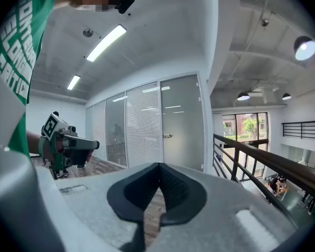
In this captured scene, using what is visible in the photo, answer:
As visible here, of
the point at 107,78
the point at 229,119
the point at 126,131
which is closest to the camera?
the point at 126,131

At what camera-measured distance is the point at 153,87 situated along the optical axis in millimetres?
1830

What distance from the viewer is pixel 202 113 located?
1404 mm

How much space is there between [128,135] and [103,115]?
1462 millimetres

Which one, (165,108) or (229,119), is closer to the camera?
(165,108)

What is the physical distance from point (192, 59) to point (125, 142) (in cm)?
268.8

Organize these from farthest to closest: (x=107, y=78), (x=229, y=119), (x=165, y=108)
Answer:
1. (x=229, y=119)
2. (x=107, y=78)
3. (x=165, y=108)

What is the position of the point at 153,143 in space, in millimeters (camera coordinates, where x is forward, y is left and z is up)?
(1844, 105, -395)

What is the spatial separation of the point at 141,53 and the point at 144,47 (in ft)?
0.847

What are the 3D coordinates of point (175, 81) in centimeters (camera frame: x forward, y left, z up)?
(162.3, -39.6, 98.8)

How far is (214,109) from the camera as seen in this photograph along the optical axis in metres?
3.420

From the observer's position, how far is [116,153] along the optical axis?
2367mm

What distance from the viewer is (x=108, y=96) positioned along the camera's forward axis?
101.38 inches

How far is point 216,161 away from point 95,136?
4119 millimetres

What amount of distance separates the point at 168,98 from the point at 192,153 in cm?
122.1

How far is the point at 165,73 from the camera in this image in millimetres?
1669

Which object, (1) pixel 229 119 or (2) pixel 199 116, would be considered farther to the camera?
(1) pixel 229 119

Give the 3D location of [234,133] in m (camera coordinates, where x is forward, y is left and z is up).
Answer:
(3.377, -4.165, -0.470)

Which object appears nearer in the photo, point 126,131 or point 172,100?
point 172,100

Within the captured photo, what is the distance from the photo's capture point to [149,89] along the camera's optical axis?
73.81 inches

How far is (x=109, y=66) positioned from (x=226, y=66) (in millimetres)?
4417

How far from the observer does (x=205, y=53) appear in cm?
115.9

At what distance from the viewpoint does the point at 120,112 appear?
2277 mm
